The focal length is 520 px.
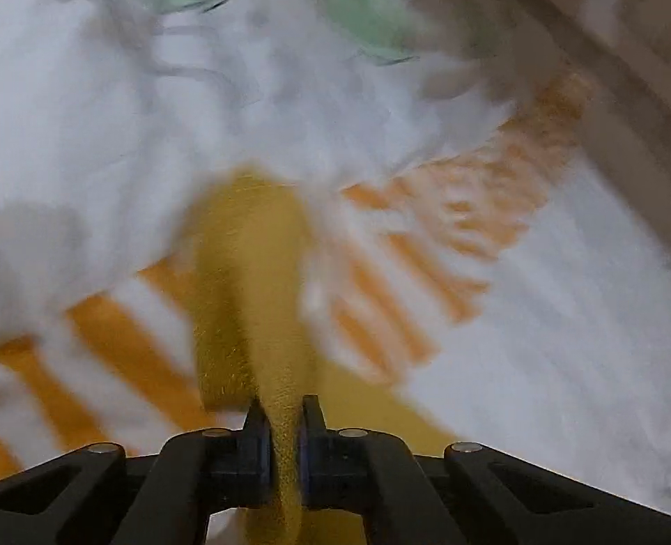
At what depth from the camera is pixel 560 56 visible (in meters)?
0.844

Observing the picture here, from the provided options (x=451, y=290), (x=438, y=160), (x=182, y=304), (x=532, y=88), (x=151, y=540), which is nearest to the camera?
(x=151, y=540)

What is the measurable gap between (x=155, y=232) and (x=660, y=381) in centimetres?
42.7

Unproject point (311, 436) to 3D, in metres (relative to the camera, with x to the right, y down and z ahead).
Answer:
(-0.005, 0.033, 0.102)

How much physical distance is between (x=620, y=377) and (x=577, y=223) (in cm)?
19.0

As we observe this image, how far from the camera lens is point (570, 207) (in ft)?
1.635

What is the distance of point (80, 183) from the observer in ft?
0.477

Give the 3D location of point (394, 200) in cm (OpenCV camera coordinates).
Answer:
(3.4, -4.1, 29.4)

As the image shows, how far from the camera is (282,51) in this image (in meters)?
0.274

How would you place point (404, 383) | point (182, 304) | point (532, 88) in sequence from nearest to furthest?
1. point (182, 304)
2. point (404, 383)
3. point (532, 88)

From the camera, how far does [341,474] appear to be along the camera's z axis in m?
0.094

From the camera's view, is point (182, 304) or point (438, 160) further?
point (438, 160)

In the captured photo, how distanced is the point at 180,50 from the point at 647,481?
36.3 centimetres

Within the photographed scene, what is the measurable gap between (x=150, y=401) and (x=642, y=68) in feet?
3.547

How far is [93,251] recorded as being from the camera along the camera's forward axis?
14.3 cm

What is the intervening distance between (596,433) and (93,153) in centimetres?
28.9

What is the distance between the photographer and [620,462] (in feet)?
0.867

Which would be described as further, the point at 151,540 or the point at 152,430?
the point at 152,430

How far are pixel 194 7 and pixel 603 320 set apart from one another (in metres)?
0.359

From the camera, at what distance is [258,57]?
0.808 feet

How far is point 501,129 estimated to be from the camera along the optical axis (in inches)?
19.90

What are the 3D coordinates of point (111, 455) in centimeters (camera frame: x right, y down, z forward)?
(-4.0, 3.3, 8.3)

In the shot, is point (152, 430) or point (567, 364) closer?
point (152, 430)
